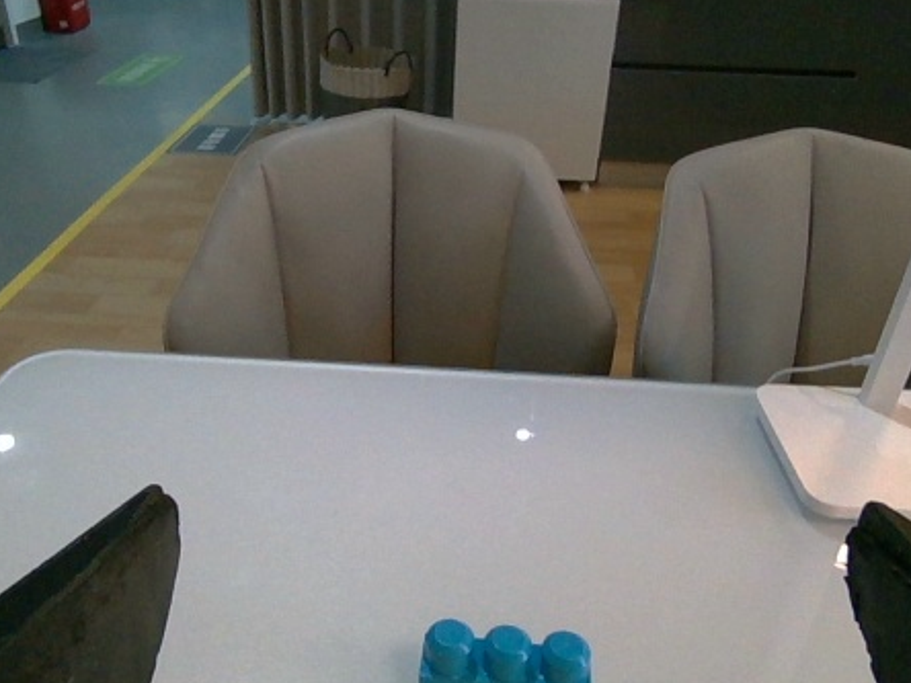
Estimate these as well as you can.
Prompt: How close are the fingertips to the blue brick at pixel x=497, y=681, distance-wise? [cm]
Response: Roughly 38.1 cm.

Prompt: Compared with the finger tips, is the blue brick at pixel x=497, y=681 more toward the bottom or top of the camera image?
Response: Bottom.

